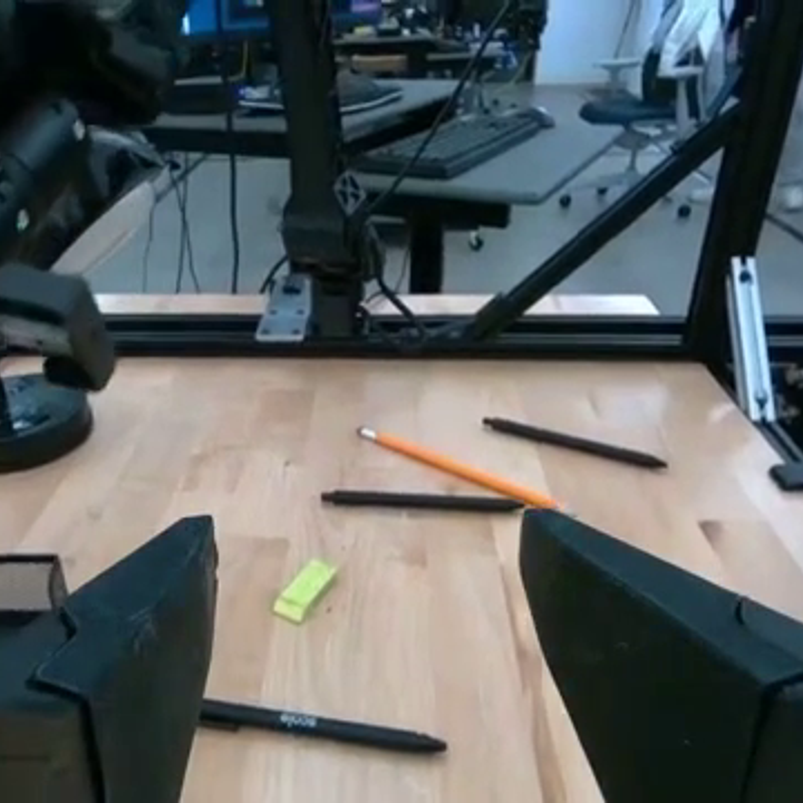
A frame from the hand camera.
Prompt: Is 40cm more than the distance from the fingertips to the black pen at pixel column 226, row 714? Write 1 for yes and 0 for no.
Response: 1

